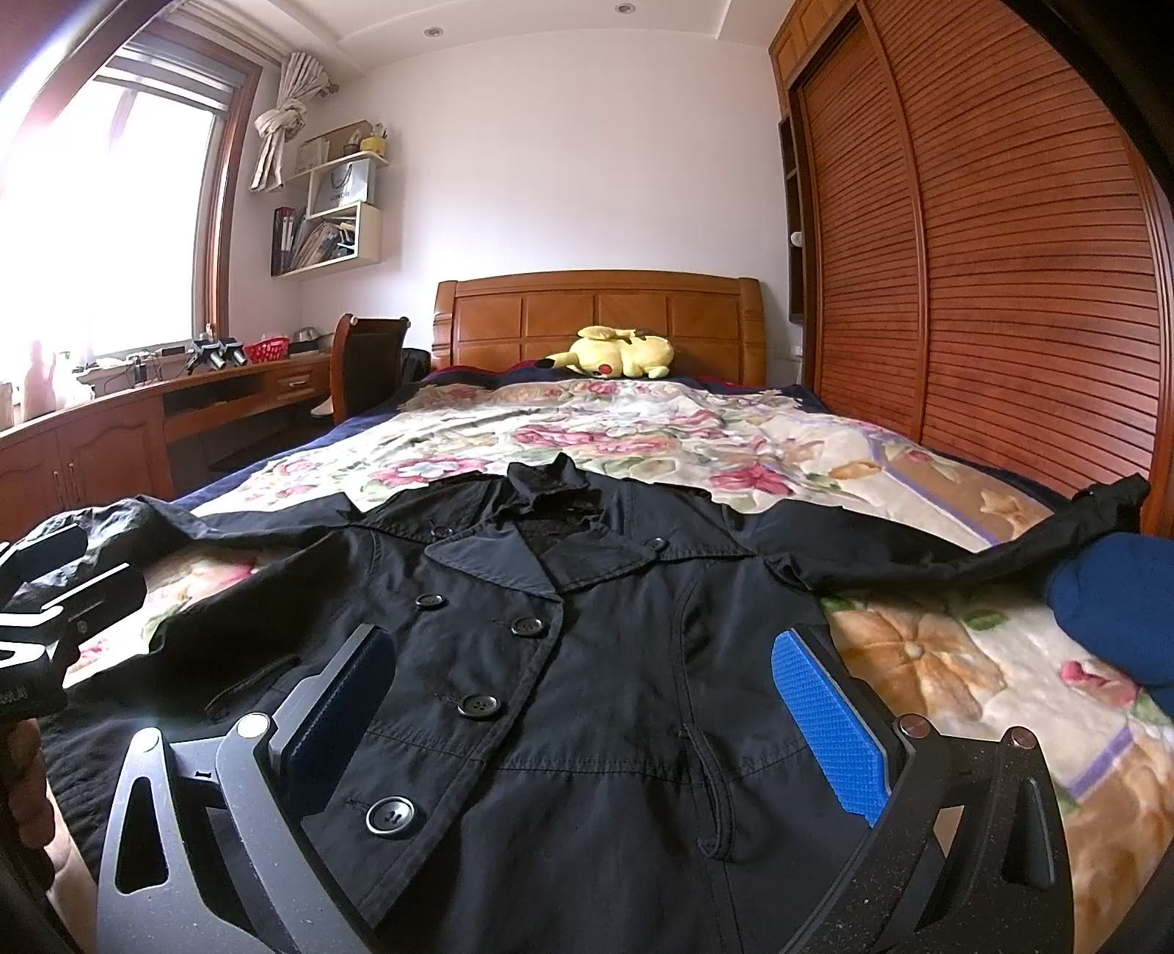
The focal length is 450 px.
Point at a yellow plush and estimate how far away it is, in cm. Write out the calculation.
Location: (605, 352)
Edge pixels: (570, 347), (671, 360)
Size in pixels = sqrt((671 - 570)^2 + (360 - 347)^2) = 102 px
Physical size: about 36.9 cm
Distance from the camera = focal length * physical size / size in pixels = 450 * 36.9 / 102 = 162.8 cm
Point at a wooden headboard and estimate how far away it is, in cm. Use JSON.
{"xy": [499, 323], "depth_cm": 176.7}
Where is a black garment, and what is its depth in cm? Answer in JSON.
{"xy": [637, 796], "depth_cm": 15.9}
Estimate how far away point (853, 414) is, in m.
1.177
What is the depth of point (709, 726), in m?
0.205
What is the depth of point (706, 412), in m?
1.216
